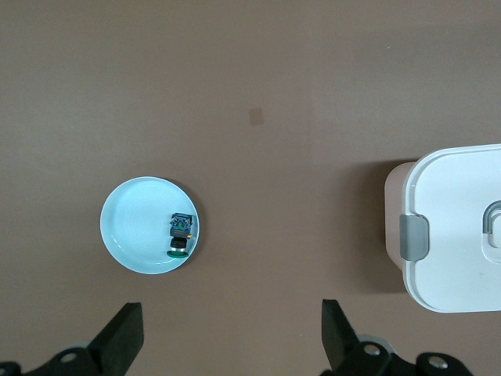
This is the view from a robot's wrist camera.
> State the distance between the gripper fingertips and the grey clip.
Roughly 34.1 centimeters
